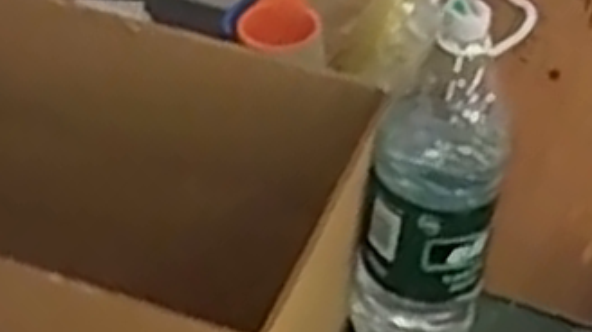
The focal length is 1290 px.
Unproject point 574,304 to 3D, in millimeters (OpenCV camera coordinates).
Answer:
(231, 114, 1087)

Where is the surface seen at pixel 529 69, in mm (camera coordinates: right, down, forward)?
(181, -75, 1006)

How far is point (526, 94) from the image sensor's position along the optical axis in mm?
1028

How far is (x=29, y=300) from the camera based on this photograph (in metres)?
0.833

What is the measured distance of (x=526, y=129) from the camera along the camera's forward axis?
1.044 meters

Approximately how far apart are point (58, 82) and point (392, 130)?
0.337 meters

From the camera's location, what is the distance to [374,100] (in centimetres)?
98.1

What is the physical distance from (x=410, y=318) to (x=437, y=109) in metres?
0.168

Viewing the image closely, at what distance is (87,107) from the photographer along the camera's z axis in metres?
1.146

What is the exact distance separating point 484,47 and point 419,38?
294 mm

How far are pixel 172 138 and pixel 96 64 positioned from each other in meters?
0.097

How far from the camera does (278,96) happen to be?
1.036 metres

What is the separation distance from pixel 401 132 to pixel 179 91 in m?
0.217

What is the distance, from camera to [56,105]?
3.805 ft

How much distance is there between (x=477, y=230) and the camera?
0.965m

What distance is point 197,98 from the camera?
1.089 meters

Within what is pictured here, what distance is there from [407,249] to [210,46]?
0.236 metres

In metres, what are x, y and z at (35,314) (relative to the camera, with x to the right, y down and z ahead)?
(-0.170, 0.097, 0.840)
